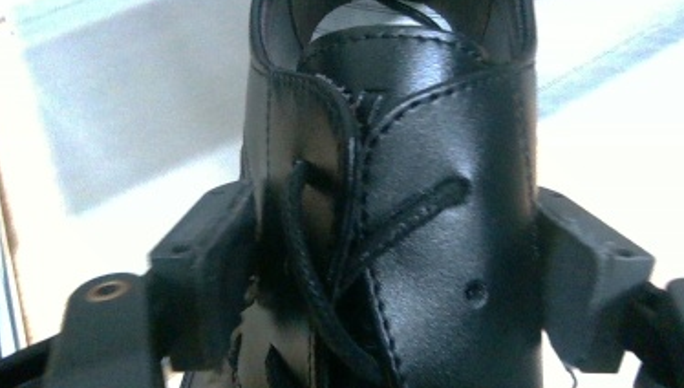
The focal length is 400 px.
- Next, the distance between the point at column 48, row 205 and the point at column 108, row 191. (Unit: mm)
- ~29mm
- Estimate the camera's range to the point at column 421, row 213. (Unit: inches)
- ~2.6in
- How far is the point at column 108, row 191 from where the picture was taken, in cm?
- ~18.7cm
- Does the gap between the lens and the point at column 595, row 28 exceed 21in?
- No
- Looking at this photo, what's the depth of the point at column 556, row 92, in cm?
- ~20.2cm
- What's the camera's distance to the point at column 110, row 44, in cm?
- ~23.7cm
